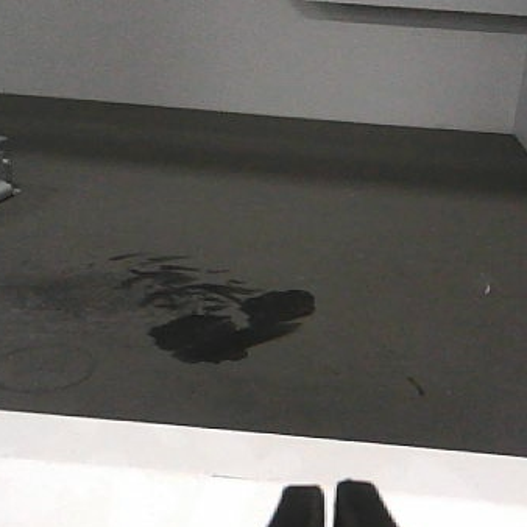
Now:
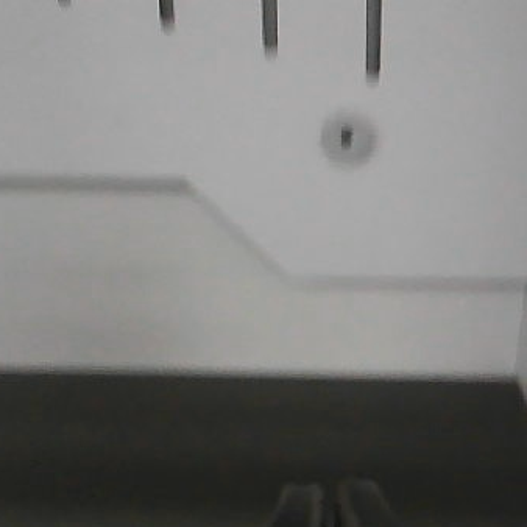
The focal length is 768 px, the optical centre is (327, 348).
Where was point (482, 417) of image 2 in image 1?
[480, 147]
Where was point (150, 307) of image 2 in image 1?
[163, 34]
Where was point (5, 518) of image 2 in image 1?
[26, 158]
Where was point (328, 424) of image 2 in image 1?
[332, 141]
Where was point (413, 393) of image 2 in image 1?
[415, 133]
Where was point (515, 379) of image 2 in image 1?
[513, 133]
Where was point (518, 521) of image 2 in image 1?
[509, 192]
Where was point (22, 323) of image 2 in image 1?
[37, 44]
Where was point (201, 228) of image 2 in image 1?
out of view
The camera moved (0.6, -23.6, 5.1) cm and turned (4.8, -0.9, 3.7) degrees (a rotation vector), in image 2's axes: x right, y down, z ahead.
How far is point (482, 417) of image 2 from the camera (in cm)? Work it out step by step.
In image 1: (480, 147)
Lens distortion: small
Corrected for the turn = (480, 147) rotated by (-4.8, 0.9, -3.7) degrees = (479, 204)
Parallax in y = 204 − 417 = -213 px
Pixels from centre = 204 − 348 = -144 px
Depth = (focal length × move down − pixels from centre × move ahead) / parallax = (768 × (-23.6) − (-144) × 5.1) / (-213) = (-18124.8 − (-734.4)) / (-213) = -17390.4 / (-213) = 81.6 cm
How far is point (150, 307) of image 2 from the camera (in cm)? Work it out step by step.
In image 1: (163, 34)
Lens distortion: small
Corrected for the turn = (163, 34) rotated by (-4.8, 0.9, -3.7) degrees = (163, 118)
Parallax in y = 118 − 307 = -189 px
Pixels from centre = 118 − 348 = -230 px
Depth = (focal length × move down − pixels from centre × move ahead) / parallax = (768 × (-23.6) − (-230) × 5.1) / (-189) = (-18124.8 − (-1173)) / (-189) = -16951.8 / (-189) = 89.7 cm
